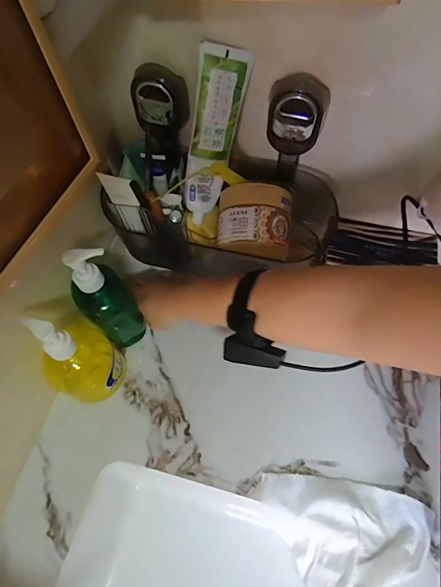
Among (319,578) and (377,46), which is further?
(319,578)

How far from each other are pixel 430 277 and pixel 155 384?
0.364 metres

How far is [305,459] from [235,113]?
0.422m

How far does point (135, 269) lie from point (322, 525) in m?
0.437

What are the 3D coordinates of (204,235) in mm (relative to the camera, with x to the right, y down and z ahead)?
(-22, -80, 496)

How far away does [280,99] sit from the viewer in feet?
1.230

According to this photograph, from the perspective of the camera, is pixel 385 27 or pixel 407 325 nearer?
pixel 407 325

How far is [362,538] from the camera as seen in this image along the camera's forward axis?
0.404 meters

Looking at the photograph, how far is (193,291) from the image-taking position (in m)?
0.433

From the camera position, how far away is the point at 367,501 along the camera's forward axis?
41.9cm

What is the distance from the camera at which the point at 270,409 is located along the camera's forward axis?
0.479m

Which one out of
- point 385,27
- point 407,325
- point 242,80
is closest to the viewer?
point 407,325

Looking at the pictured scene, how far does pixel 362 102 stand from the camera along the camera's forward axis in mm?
397

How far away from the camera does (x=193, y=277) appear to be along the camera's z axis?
21.22 inches

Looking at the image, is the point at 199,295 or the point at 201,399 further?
the point at 201,399

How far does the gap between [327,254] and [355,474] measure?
0.286 meters

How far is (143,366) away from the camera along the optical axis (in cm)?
51.1

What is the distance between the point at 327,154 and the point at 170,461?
17.38 inches

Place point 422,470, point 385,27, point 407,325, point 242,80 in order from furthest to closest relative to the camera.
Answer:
point 422,470 > point 242,80 > point 385,27 > point 407,325

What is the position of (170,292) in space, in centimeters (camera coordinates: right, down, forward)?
(-6.2, -0.1, 44.3)

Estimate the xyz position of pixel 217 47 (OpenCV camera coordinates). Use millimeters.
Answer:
(-3, -251, 365)

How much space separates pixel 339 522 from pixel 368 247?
35.5 centimetres

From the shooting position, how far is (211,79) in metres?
0.376
